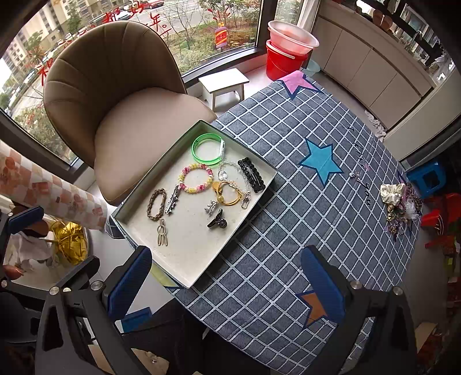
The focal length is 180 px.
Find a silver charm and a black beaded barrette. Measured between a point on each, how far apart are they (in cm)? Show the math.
Silver charm: pixel (173, 199), depth ≈ 35.3 cm
Black beaded barrette: pixel (248, 170), depth ≈ 37.6 cm
Difference across the image ≈ 16.9 cm
Depth difference = 37.6 - 35.3 = 2.3 cm
Total distance = √(difference across the image² + depth difference²) = √(16.9² + 2.3²) = 17.1 cm
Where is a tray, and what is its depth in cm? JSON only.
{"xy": [194, 245], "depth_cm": 33.8}
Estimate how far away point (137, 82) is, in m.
0.576
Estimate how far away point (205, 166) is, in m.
0.373
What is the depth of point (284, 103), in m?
0.447
